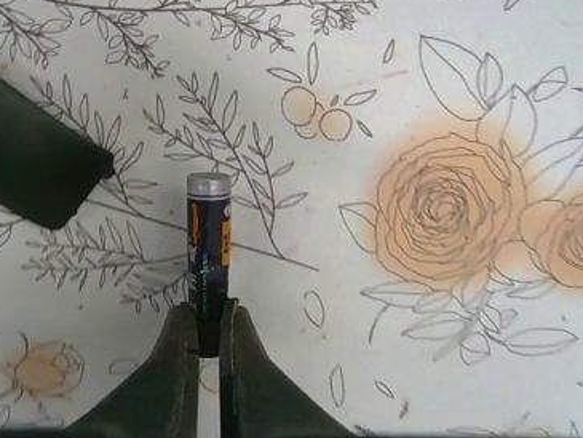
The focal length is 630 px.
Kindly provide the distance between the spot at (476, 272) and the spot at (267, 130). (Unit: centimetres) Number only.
6.9
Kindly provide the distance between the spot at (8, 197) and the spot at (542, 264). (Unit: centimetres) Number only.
14.1
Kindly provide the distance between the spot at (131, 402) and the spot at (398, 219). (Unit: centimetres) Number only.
10.1
